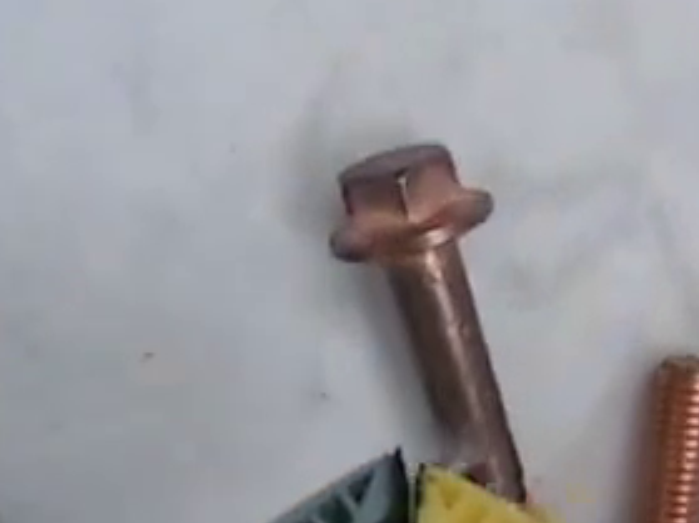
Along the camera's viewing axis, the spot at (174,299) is 16.1 centimeters out.
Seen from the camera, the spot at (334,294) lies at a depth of 15.8 centimeters.
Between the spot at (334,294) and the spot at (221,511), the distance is 3.7 centimeters.
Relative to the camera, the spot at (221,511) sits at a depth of 16.6 centimeters.
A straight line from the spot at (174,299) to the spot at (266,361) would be 1.5 centimeters long.
